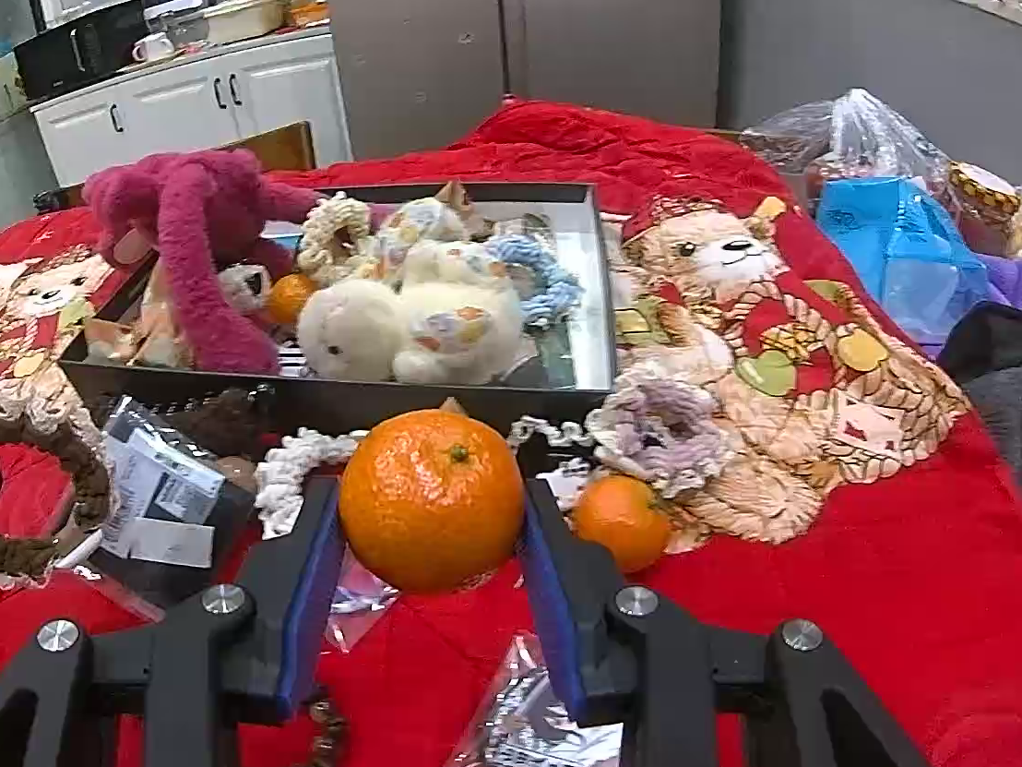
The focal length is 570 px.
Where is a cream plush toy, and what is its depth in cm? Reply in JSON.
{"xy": [410, 319], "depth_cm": 24.2}
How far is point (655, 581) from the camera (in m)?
0.19
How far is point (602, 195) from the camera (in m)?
0.43
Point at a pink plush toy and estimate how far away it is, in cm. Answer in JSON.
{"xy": [191, 257], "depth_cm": 26.9}
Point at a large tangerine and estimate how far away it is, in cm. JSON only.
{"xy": [431, 497], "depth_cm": 10.2}
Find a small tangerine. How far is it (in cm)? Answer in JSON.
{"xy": [620, 521], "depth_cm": 18.7}
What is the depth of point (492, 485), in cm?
10.4
